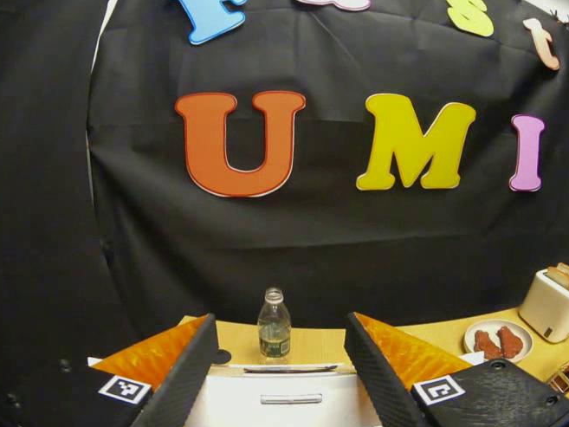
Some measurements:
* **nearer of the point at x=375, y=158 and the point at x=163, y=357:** The point at x=163, y=357
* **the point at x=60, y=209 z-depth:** 485 mm
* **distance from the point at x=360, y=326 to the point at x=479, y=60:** 834 mm
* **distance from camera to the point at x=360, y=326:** 133 mm
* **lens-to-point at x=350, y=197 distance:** 646 mm
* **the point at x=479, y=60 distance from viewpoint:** 509 mm
